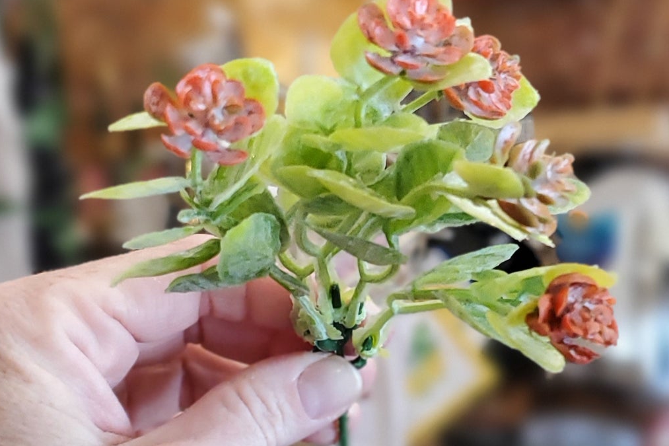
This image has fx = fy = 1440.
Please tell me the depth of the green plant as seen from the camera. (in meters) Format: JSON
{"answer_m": 0.352}
